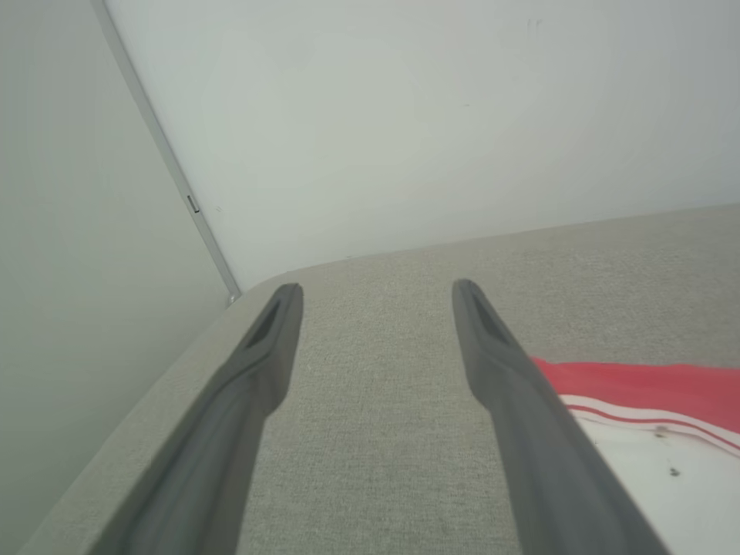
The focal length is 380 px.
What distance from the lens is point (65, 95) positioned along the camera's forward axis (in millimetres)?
569

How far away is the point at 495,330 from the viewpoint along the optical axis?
8.5 cm

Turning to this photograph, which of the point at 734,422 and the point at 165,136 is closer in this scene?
the point at 734,422

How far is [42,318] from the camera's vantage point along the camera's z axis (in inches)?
20.56

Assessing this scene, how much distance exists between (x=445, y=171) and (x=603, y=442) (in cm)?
53.3

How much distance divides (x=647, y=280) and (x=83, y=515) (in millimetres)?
494

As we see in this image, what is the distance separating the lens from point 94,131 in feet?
2.007

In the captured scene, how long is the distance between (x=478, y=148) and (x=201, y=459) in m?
0.647

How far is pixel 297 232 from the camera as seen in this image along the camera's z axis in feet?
2.595

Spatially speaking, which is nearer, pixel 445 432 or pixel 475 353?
pixel 475 353

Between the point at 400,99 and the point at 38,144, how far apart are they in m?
0.531

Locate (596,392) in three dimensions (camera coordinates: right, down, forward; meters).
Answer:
(0.143, 0.073, 0.229)

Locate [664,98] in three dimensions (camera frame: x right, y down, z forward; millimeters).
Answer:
(443, -271, 518)

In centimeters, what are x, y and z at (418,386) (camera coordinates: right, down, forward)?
(3.7, 8.3, 28.9)

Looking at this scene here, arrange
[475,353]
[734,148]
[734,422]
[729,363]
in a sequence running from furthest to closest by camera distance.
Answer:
1. [734,148]
2. [729,363]
3. [734,422]
4. [475,353]

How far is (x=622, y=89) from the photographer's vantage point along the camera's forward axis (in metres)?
0.528

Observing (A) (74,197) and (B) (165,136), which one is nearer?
(A) (74,197)

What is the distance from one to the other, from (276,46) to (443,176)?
35.5 centimetres

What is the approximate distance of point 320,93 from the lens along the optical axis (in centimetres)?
64.3

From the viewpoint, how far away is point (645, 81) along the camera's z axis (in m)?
0.515

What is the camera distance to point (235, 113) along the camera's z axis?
696 millimetres

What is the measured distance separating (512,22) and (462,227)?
0.333m

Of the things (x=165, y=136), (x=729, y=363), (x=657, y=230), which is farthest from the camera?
(x=165, y=136)
